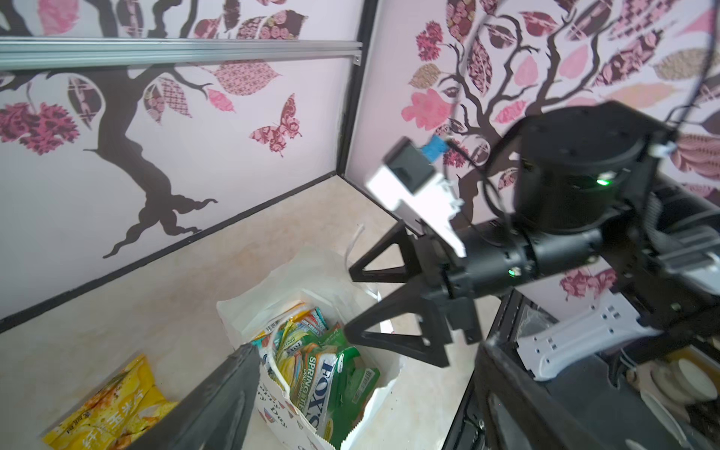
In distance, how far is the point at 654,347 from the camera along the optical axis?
23.46 inches

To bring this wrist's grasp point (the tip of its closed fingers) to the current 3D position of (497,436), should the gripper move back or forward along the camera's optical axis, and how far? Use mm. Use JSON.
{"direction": "back", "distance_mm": 20}

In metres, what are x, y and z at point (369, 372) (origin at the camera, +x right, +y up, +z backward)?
(0.009, -0.231, -0.392)

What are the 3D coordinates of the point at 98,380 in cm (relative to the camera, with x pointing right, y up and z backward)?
(-45.6, -26.7, -43.1)

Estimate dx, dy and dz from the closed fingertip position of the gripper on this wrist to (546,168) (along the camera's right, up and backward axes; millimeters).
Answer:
(109, 76, -55)

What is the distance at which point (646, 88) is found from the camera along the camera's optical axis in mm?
466

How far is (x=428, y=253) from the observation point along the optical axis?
0.650 ft

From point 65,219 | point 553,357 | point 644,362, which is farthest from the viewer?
point 644,362

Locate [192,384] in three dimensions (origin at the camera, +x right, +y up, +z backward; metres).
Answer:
(-0.310, -0.288, -0.455)

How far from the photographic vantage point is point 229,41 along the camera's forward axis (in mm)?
512

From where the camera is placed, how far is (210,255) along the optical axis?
0.642m

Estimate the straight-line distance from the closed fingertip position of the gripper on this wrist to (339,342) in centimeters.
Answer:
37.0

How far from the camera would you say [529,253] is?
0.637 ft

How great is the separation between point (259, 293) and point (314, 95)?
24.68 inches

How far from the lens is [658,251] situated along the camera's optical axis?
0.554 ft

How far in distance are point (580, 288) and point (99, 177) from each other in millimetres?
1136

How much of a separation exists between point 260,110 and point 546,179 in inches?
27.55

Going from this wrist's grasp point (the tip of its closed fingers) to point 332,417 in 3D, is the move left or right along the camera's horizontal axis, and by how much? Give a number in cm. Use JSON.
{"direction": "left", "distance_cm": 4.1}

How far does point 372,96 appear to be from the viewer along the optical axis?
853 millimetres

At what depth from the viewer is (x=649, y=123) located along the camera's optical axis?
0.460ft

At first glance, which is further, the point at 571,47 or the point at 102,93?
the point at 571,47

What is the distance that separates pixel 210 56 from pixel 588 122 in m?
0.597

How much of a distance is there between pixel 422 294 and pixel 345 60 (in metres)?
0.820

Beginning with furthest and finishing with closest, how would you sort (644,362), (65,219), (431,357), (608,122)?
(644,362)
(65,219)
(431,357)
(608,122)

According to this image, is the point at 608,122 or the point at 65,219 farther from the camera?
the point at 65,219

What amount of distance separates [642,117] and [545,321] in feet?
2.518

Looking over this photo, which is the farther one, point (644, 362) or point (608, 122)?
point (644, 362)
